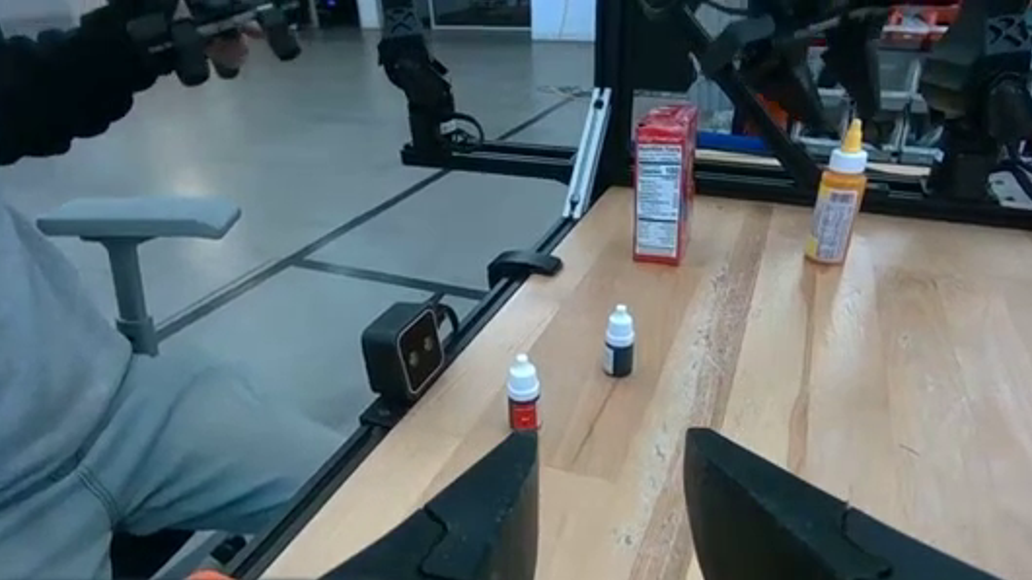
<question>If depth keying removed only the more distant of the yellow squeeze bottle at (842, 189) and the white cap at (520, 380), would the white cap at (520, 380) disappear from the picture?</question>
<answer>No.</answer>
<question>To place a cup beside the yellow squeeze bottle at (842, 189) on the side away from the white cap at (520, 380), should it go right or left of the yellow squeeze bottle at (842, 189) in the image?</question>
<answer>Right.</answer>
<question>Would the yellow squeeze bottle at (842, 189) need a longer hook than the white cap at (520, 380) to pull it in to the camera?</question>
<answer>Yes.</answer>
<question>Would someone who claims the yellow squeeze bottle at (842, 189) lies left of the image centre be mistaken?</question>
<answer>Yes.</answer>
